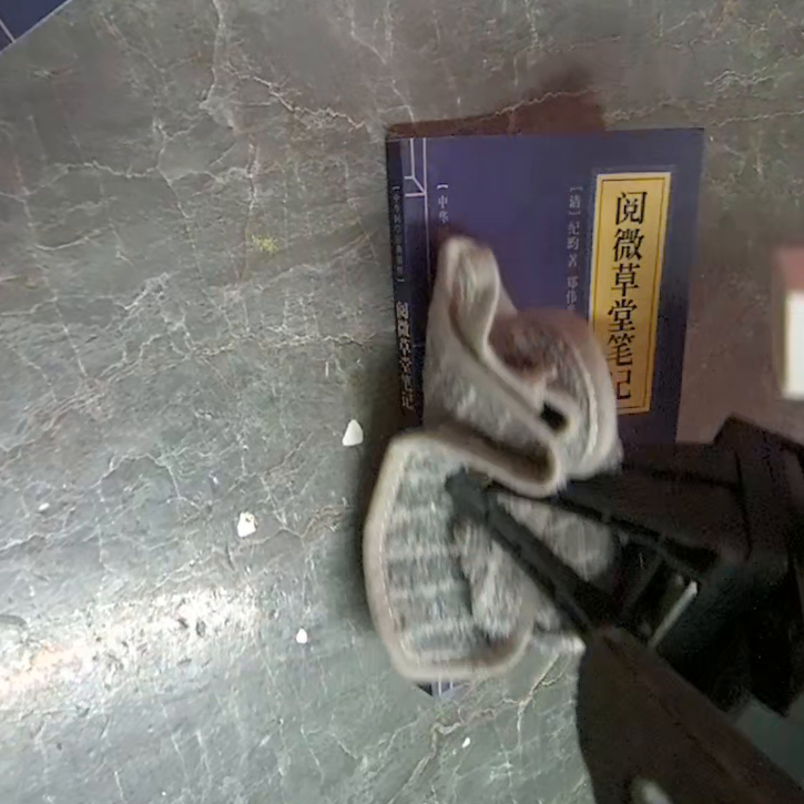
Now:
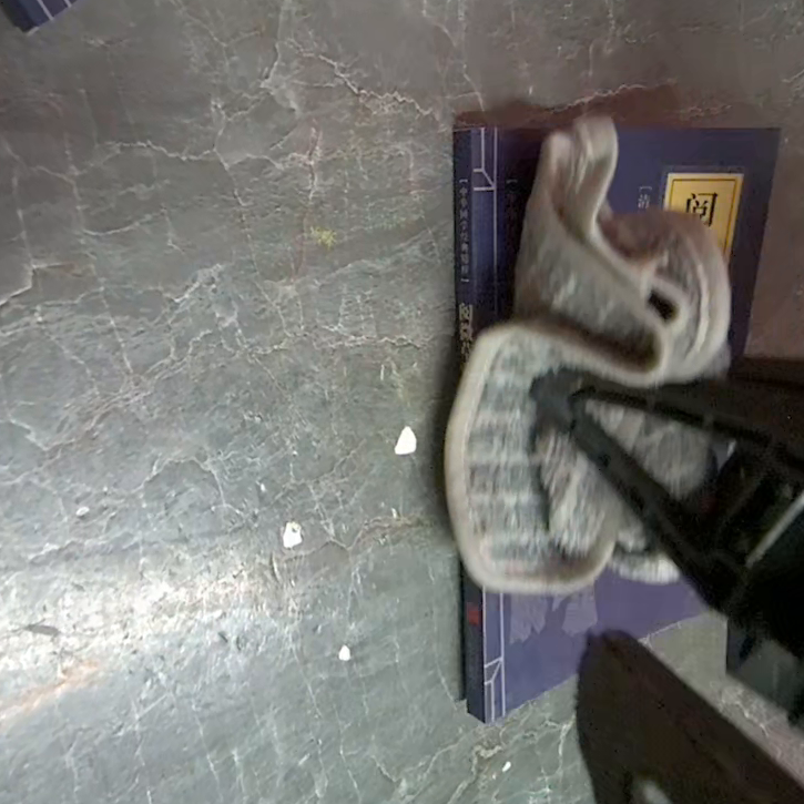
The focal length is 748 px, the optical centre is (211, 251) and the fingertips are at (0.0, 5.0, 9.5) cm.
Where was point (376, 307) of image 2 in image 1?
[318, 308]
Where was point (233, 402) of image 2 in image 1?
[184, 400]
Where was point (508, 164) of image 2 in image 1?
[437, 174]
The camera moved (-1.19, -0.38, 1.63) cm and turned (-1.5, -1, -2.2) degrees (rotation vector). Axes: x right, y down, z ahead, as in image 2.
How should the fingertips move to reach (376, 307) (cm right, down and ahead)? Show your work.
Same point in image 1: (318, 308)
Lens distortion: small
With the camera's turn undone = (318, 308) rotated by (1.5, 1, 2.2) degrees = (329, 293)
Parallax in x = 329 - 376 = -47 px
Pixels from centre = 329 - 211 = 118 px
Depth = (focal length * move right - pixels from centre * move ahead) / parallax = (748 * (-1.19) - 118 * 1.63) / (-47) = (-890.12 - 192.34) / (-47) = -1082.46 / (-47) = 23.0 cm
Right of the camera = (x - centre x) * depth / focal length = (376 - 211) * 23.0 / 748 = 5.1 cm
Down from the camera = (y - centre y) * depth / focal length = (307 - 251) * 23.0 / 748 = 1.7 cm
Offset = (right, down, depth) - fingertips = (5.1, 1.7, 23.0) - (0.0, 5.0, 9.5) = (5.1, -3.3, 13.5) cm
Would the fingertips close on that exact spot? no
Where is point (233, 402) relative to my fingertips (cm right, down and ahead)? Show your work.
Same point in image 1: (184, 400)
Lens distortion: small
With the camera's turn undone = (184, 400) rotated by (1.5, 1, 2.2) degrees = (192, 379)
Parallax in x = 192 - 233 = -41 px
Pixels from centre = 192 - 211 = -19 px
Depth = (focal length * move right - pixels from centre * move ahead) / parallax = (748 * (-1.19) - (-19) * 1.63) / (-41) = (-890.12 - (-30.97)) / (-41) = -859.15 / (-41) = 21.0 cm
Right of the camera ≈ 0.6 cm
Down from the camera ≈ 4.0 cm
Offset = (right, down, depth) - fingertips = (0.6, 4.0, 21.0) - (0.0, 5.0, 9.5) = (0.6, -1.0, 11.5) cm
Would the fingertips close on that exact spot? no
